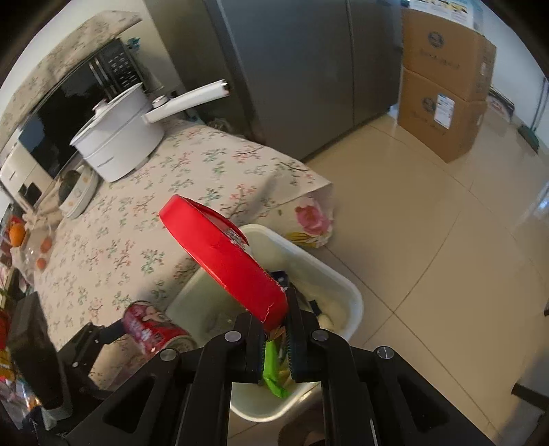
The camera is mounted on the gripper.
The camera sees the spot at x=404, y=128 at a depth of 742 mm.
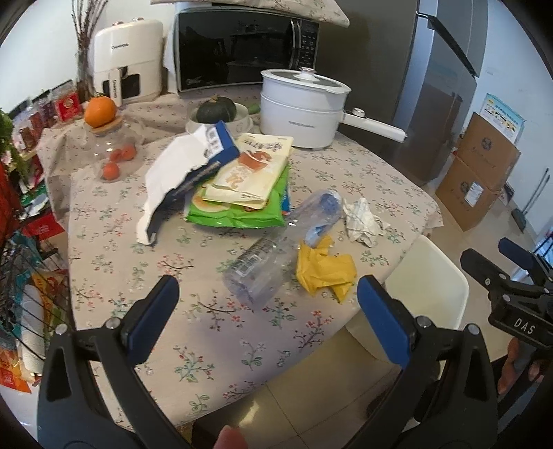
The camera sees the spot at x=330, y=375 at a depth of 426 mm.
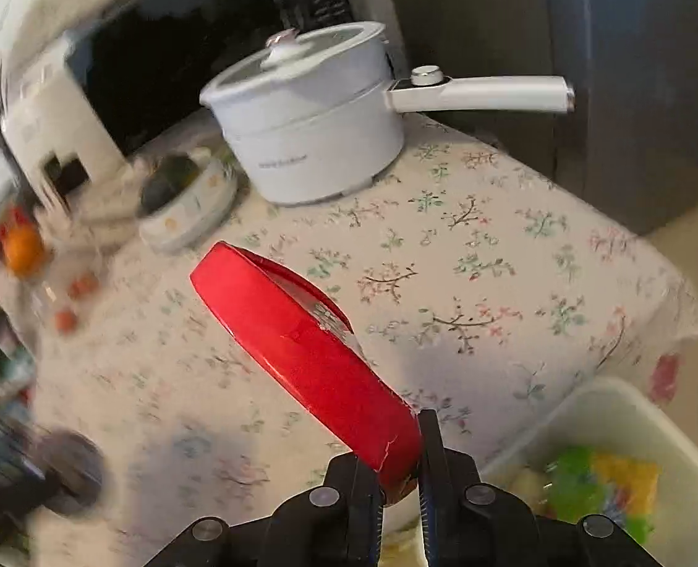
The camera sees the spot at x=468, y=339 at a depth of 279 mm.
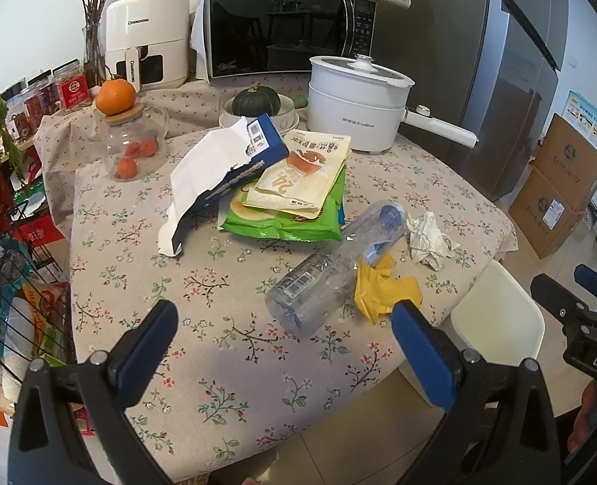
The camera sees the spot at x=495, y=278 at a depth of 418 mm.
